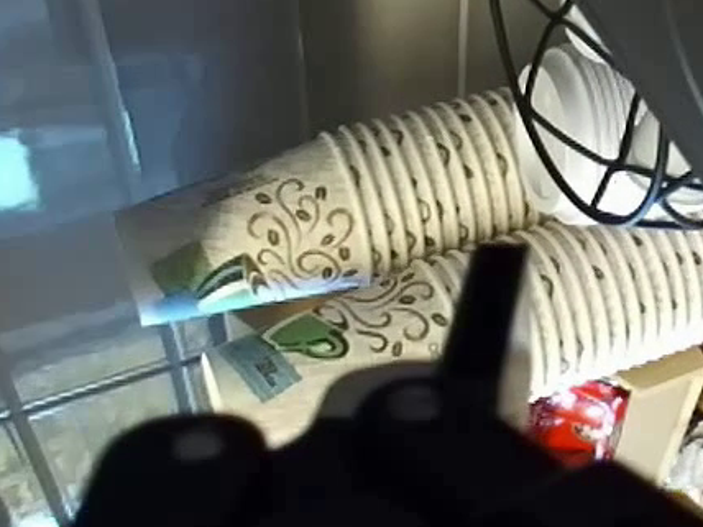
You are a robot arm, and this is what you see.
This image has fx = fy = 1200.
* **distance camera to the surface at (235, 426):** 4.6 in
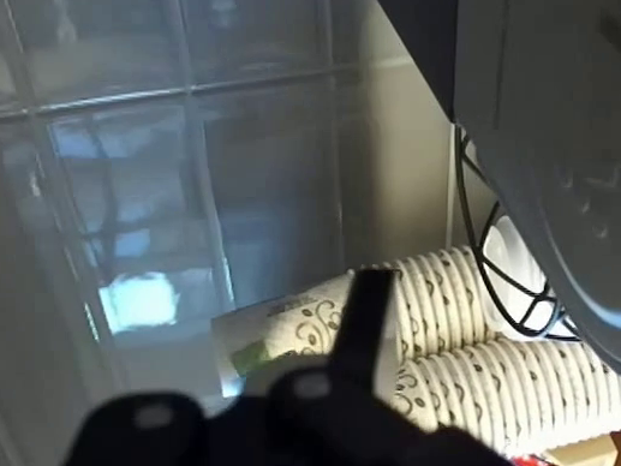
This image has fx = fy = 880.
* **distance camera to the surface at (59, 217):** 27.8 in
